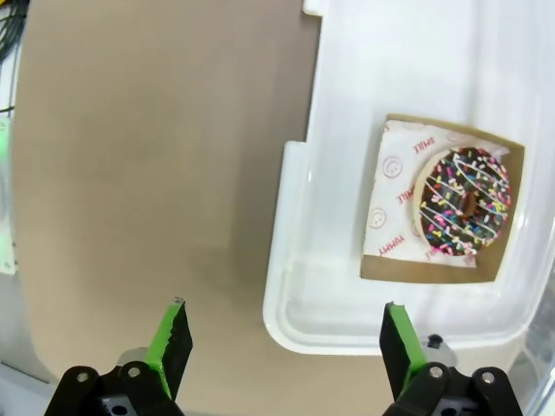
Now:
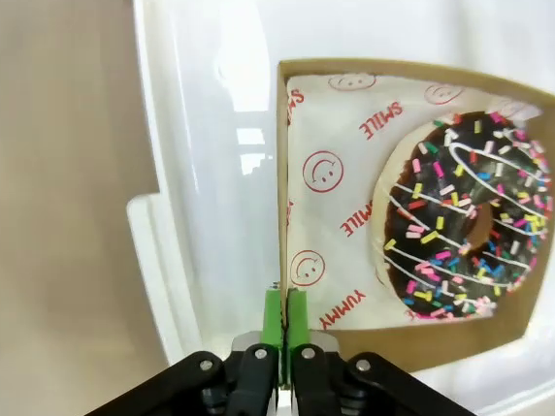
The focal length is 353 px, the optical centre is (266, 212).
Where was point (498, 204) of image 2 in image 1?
[478, 194]
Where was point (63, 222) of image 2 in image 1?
[208, 147]
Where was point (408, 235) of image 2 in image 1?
[432, 199]
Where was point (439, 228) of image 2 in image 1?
[447, 198]
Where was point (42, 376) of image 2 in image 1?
[121, 272]
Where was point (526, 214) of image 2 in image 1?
[493, 201]
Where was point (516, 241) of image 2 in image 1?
[487, 215]
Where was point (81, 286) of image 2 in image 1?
[204, 196]
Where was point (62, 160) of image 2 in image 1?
[224, 104]
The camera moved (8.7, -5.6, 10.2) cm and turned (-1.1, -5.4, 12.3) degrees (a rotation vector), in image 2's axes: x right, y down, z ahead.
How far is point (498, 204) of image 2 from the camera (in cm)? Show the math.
Match in image 1: (478, 194)
Lens distortion: too large to triangulate
Estimated depth ≈ 13.7 cm
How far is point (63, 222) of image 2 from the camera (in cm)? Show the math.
Match in image 1: (208, 147)
Lens distortion: too large to triangulate
Estimated depth ≈ 18.3 cm
